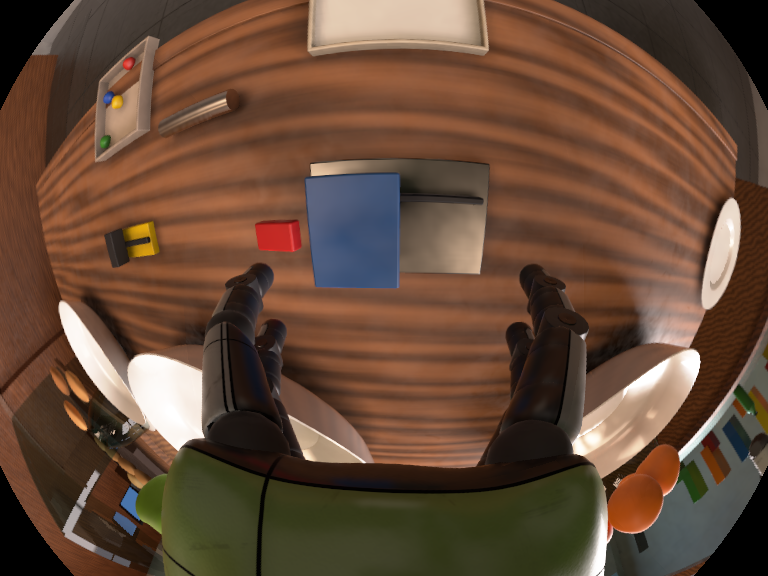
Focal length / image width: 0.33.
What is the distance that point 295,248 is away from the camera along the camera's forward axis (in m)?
0.19

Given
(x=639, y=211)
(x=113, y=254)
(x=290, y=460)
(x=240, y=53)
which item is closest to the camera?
(x=290, y=460)

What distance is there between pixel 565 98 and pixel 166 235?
55.7 centimetres

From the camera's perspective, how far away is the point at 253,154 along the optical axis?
0.23 m

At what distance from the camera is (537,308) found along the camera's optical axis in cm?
8.6

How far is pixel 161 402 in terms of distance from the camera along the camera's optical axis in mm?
362

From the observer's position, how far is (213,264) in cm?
29.4

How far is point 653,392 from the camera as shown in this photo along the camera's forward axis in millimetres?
326

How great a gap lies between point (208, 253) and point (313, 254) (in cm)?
20.7

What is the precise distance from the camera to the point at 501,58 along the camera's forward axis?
170 mm

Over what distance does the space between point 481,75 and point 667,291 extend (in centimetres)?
49.2

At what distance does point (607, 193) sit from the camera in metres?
0.22

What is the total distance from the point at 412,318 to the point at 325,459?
0.40 m

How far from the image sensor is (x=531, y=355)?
0.06 metres

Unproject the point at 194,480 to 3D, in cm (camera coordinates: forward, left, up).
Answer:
(2.2, 2.8, -2.8)

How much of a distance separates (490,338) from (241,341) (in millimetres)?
316

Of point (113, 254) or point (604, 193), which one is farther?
point (113, 254)

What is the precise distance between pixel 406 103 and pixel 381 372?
338mm

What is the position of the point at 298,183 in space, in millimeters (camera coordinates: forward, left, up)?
(247, 91, 112)

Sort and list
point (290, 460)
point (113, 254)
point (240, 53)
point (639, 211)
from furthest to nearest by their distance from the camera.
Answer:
point (113, 254)
point (639, 211)
point (240, 53)
point (290, 460)

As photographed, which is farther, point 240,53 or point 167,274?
point 167,274

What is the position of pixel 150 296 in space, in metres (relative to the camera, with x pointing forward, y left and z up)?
(0.330, 0.430, -0.016)

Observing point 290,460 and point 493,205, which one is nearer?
point 290,460
